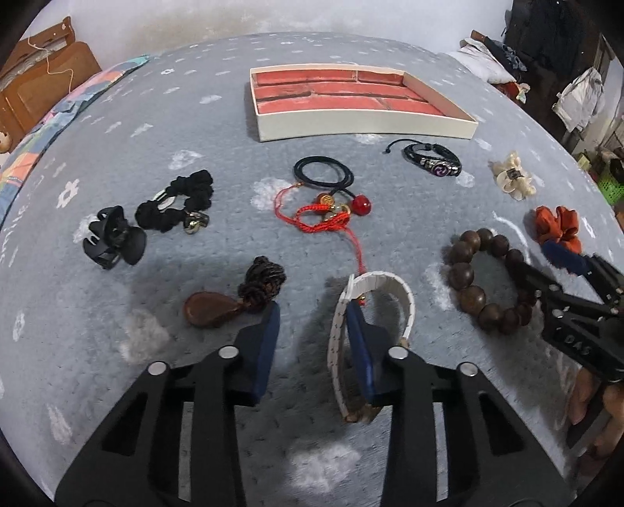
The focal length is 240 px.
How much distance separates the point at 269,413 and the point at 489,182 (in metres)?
0.32

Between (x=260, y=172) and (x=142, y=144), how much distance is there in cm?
20.7

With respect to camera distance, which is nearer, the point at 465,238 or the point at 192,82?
the point at 465,238

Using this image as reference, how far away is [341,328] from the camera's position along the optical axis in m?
0.12

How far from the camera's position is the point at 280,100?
0.32 metres

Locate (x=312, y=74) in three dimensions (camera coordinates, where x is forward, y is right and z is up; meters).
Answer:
(0.380, 0.003, 0.339)

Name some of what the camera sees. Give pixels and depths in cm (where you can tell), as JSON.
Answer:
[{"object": "red cord tassel", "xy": [324, 218]}, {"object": "brown pendant", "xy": [213, 312], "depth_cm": 13.2}, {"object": "white-strap watch", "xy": [374, 284], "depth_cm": 13.7}]

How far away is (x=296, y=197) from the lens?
0.20 m

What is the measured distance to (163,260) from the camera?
155 mm

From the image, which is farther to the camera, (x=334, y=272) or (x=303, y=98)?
(x=303, y=98)

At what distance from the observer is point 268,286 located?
14.0 centimetres

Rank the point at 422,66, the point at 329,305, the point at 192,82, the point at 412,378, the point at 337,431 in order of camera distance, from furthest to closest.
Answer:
the point at 422,66
the point at 192,82
the point at 329,305
the point at 337,431
the point at 412,378

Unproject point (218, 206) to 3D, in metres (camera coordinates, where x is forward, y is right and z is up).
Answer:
(0.188, -0.077, 0.036)

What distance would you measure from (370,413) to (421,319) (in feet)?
0.24

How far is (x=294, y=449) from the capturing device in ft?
0.31

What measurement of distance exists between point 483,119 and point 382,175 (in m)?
0.41

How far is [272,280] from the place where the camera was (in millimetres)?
140

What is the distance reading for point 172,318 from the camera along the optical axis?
0.13 m
